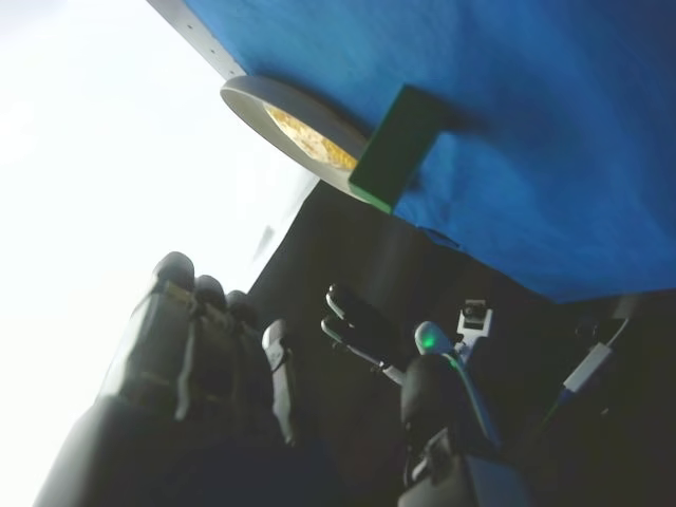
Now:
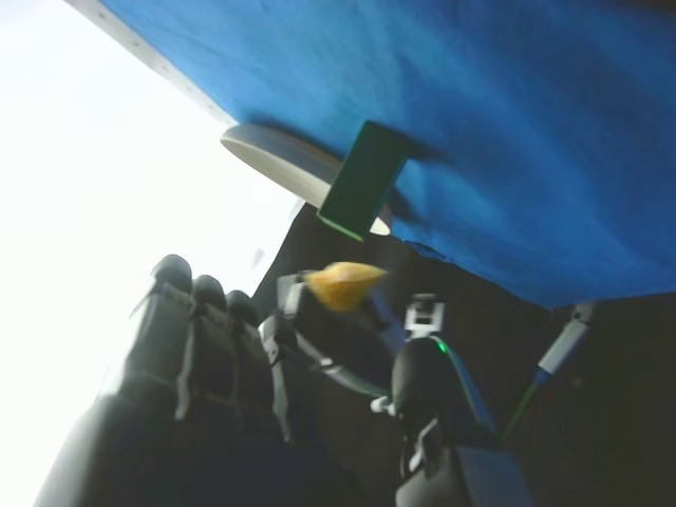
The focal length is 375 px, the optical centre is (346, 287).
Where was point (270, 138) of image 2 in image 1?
[296, 103]
